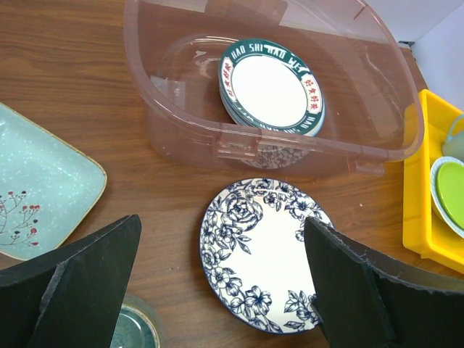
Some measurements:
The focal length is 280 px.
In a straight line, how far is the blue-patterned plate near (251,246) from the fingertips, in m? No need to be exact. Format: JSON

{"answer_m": 0.27}

